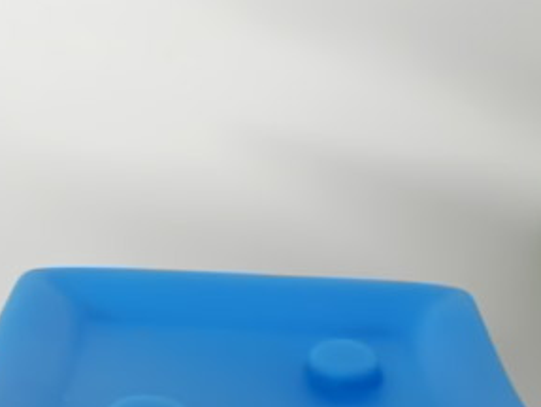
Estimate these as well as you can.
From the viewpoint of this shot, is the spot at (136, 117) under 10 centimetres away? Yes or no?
no
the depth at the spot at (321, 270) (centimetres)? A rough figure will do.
24 centimetres.
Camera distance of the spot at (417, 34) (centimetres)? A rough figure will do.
The camera is 23 centimetres from the spot at (417, 34).
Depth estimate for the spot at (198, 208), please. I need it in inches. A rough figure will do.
It's about 9 inches away.
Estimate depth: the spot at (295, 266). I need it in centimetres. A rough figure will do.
Somewhere near 24 centimetres.
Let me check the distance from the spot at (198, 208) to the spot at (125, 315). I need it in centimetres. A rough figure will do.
About 13 centimetres apart.
